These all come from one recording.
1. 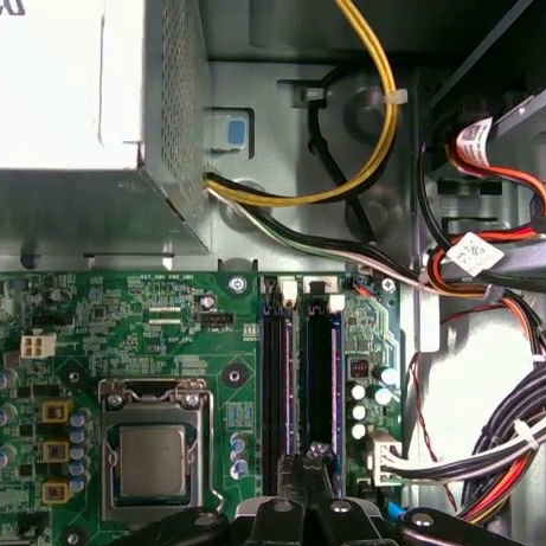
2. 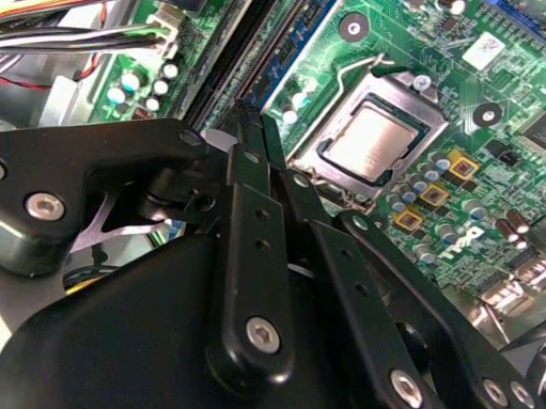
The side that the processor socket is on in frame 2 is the right.
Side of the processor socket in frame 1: left.
